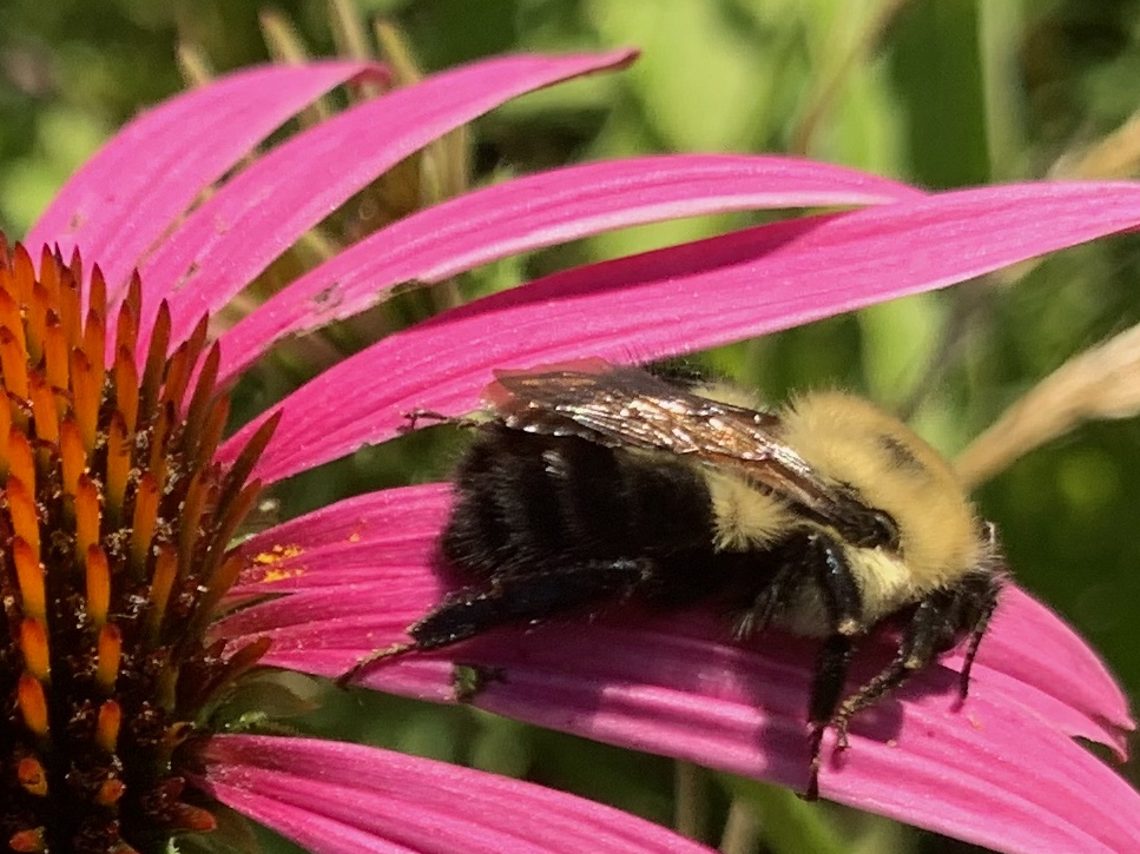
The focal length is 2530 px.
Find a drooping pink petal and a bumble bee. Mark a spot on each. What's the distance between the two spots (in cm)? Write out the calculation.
Drooping pink petal: pixel (739, 697), depth: about 7.4 cm
Bumble bee: pixel (717, 523), depth: about 7.4 cm
Gap across the image: about 0.5 cm
Depth gap = 7.4 - 7.4 = 0.0 cm
Straight-line distance = sqrt(gap across the image^2 + depth gap^2) = sqrt(0.5^2 + 0.0^2) = 0.5 cm
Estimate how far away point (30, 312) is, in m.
0.084
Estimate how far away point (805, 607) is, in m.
0.073
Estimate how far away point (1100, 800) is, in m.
0.070
